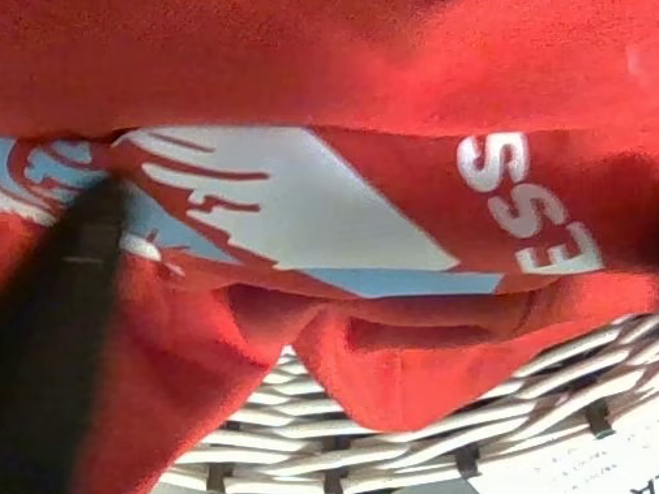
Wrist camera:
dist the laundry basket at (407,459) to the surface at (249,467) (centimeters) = 5.0
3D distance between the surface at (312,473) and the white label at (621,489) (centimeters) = 18.6
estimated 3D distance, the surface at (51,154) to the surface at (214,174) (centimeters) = 2.7
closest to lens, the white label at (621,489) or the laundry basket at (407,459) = laundry basket
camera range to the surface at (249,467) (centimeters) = 27.2
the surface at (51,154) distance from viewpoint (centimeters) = 13.6
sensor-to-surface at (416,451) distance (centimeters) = 26.8
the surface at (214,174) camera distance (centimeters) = 13.1
